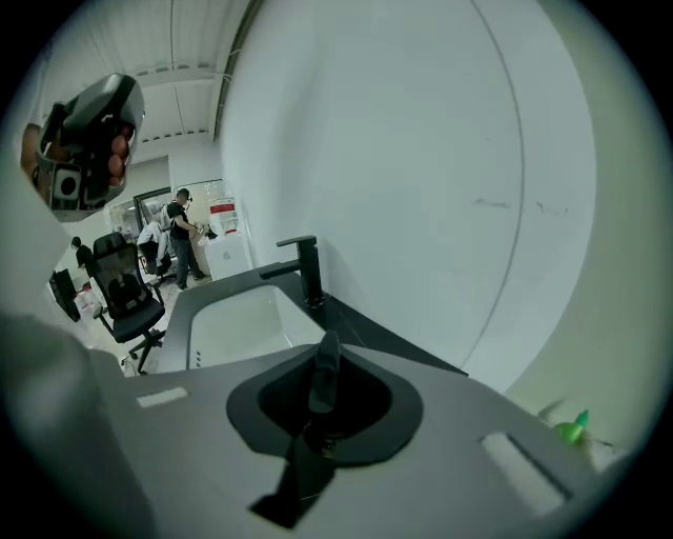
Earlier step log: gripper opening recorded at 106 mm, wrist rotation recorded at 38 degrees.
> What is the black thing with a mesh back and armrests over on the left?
An office chair.
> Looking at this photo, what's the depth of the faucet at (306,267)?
Approximately 41.0 cm.
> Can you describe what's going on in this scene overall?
A fisheye view looks past a grey gripper toward a white basin set in a dark counter against a pale wall. Off to the left, a hand holds a dark device, and further back people are standing in a bright room near an office chair.
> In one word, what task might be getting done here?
Unclear.
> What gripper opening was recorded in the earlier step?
The gripper opening was recorded at 106 mm.
